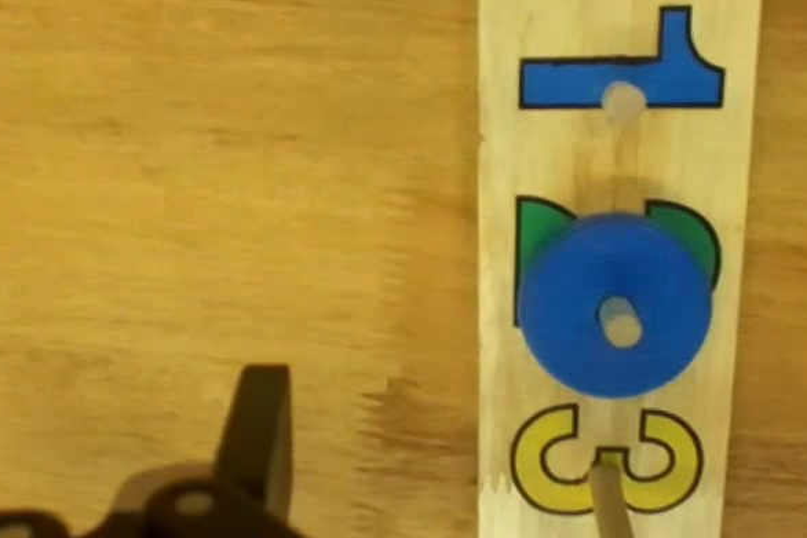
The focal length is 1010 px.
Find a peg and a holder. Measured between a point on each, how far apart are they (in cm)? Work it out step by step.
Peg: pixel (619, 322), depth ≈ 19.9 cm
Holder: pixel (563, 154), depth ≈ 20.8 cm
Gap across the image ≈ 3.6 cm
Depth gap = 20.8 - 19.9 = 0.9 cm
Straight-line distance = sqrt(gap across the image^2 + depth gap^2) = sqrt(3.6^2 + 0.9^2) = 3.7 cm
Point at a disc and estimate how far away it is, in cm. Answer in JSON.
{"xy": [563, 297], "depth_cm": 20.2}
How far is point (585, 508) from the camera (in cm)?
23.1
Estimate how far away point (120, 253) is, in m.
0.229
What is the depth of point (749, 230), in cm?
21.4
